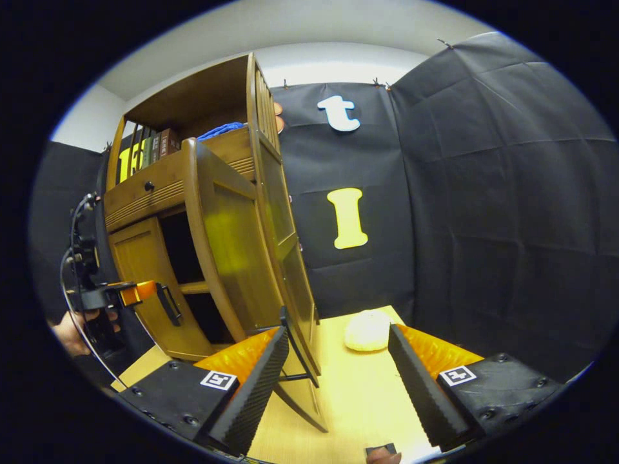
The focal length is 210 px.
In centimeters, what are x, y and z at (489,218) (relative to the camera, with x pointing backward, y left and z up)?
(-51.4, -61.7, 6.1)

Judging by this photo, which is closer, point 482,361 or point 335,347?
point 482,361

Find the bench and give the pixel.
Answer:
(345, 400)

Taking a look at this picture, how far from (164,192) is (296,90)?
988mm

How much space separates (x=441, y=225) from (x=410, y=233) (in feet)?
0.740

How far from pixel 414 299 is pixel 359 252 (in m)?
0.489

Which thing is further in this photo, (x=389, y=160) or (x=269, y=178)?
(x=389, y=160)

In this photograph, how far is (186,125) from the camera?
721 millimetres

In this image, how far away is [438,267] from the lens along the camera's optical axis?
0.825 m

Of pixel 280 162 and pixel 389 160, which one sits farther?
pixel 389 160

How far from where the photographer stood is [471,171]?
552 mm

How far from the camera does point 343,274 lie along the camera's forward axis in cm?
98.6

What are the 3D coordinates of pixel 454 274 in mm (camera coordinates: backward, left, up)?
(-721, -625, -209)

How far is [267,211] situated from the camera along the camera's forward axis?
0.419 m

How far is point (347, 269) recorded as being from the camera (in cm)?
98.5

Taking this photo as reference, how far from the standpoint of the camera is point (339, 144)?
93.6 cm

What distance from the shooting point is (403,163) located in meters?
0.962

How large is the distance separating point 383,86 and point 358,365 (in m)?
1.573
